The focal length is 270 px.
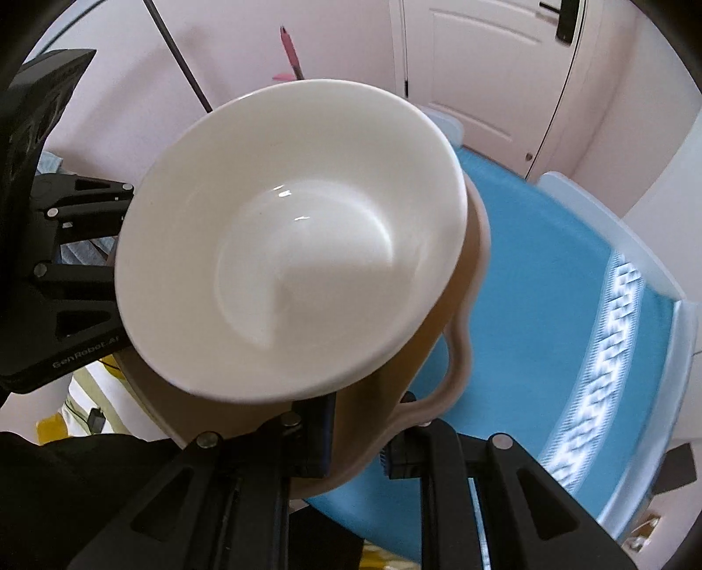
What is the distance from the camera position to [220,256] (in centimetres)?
11.6

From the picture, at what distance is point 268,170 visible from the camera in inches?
4.33

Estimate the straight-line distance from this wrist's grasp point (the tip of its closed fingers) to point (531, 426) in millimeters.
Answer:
171

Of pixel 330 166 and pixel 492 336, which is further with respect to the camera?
pixel 492 336

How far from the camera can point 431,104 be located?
1114mm

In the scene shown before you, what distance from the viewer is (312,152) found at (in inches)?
4.14

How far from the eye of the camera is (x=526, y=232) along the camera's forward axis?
224 mm

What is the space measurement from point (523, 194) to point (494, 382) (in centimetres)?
20.2

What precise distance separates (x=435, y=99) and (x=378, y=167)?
1.445 meters

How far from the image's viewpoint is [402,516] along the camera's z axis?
165 millimetres

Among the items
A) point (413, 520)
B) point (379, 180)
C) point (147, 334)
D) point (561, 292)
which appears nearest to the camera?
point (147, 334)

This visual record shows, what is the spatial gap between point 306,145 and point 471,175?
22.5 cm

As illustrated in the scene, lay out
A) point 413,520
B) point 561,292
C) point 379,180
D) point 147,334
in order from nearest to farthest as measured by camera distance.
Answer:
point 147,334 → point 379,180 → point 413,520 → point 561,292

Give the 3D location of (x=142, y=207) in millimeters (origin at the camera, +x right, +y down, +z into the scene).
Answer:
(-85, -37, 81)

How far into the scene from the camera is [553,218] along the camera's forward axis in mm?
223

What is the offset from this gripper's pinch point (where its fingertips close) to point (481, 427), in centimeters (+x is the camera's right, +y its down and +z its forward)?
(10.3, 6.8, 5.0)

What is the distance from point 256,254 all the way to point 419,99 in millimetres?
1523

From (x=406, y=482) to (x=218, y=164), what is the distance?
244 millimetres

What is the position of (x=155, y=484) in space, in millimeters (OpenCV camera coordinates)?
(-52, 50, 44)

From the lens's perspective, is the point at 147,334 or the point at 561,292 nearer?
the point at 147,334

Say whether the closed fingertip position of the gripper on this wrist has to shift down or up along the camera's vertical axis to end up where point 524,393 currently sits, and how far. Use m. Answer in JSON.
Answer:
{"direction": "down", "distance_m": 0.043}

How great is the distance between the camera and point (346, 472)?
0.068 m

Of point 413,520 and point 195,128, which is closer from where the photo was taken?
point 195,128

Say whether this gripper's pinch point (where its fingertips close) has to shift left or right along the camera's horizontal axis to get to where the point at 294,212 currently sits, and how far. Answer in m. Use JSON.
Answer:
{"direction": "left", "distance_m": 0.027}

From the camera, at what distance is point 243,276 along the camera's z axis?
4.49 inches

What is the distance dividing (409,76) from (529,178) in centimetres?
82.0

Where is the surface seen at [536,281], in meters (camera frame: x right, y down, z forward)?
(0.173, -0.015, 0.208)
